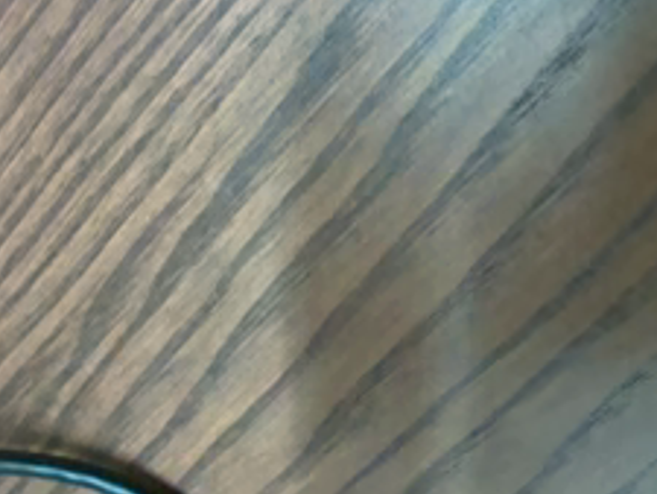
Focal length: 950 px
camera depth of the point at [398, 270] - 147 millimetres
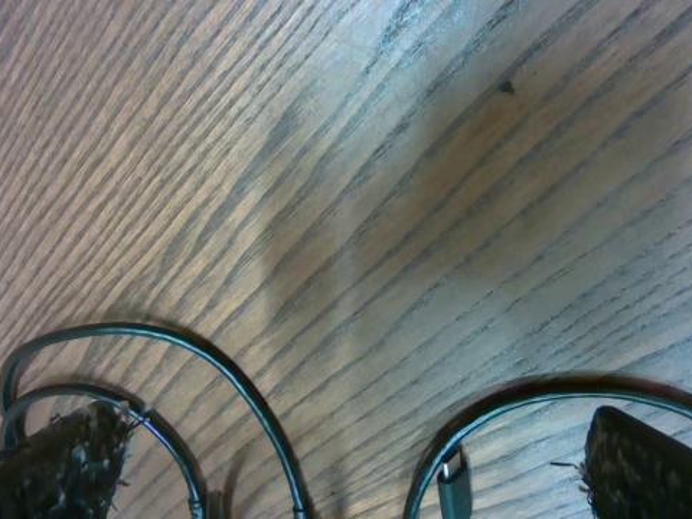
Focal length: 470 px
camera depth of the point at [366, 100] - 129 millimetres
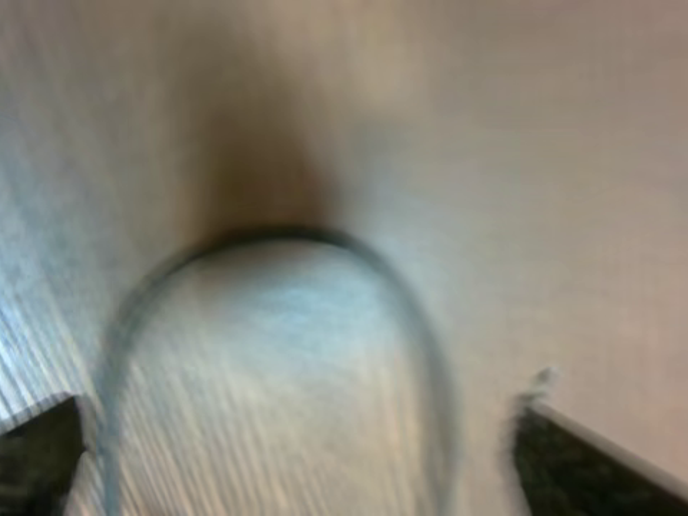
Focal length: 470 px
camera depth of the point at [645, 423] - 225 millimetres
